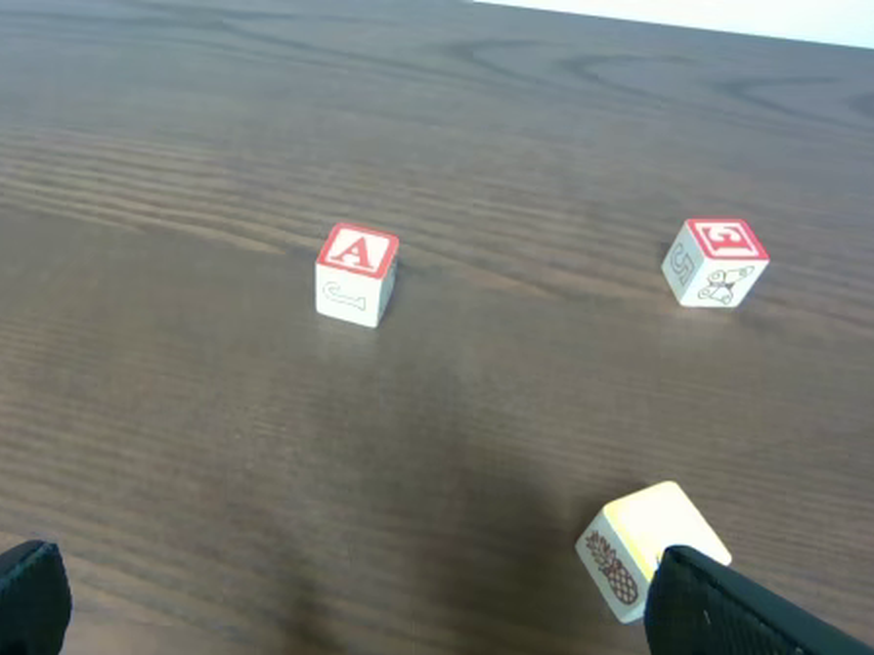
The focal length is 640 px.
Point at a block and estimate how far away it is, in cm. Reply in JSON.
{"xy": [650, 521], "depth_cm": 19.9}
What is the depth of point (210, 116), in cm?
39.9
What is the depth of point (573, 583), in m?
0.218
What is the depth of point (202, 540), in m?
0.222
